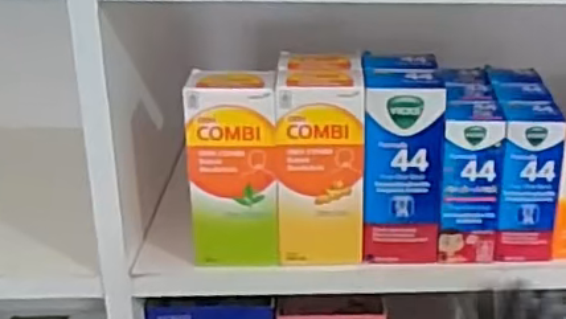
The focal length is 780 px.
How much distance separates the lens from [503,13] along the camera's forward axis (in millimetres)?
742

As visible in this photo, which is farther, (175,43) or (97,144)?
(175,43)

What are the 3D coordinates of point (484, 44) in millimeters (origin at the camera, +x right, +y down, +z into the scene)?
(202, -115, 757)

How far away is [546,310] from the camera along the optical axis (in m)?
0.452

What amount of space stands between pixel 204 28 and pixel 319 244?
0.866 ft

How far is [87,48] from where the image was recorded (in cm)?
50.2

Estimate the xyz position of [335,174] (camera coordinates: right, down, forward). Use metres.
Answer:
(0.037, 0.010, 0.545)

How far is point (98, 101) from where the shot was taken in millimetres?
517

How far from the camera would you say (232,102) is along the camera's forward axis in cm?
52.7

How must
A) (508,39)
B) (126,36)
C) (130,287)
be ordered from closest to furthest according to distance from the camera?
(130,287) < (126,36) < (508,39)

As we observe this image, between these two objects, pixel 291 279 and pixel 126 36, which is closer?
pixel 291 279

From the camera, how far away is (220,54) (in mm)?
748

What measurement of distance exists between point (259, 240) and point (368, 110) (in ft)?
0.414

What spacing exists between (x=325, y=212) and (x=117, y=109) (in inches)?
6.24

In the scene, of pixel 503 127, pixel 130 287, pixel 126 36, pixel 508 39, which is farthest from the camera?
pixel 508 39

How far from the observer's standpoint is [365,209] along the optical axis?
1.823 ft

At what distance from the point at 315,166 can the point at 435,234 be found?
0.340 feet

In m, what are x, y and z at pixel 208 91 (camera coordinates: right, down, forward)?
(-0.048, -0.045, 0.524)

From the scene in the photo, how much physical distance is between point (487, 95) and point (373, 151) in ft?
0.321

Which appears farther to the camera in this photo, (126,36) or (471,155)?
(126,36)

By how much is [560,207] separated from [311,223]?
0.180m

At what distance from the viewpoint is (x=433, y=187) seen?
54.4cm

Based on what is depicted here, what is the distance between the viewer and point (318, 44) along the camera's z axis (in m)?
0.770
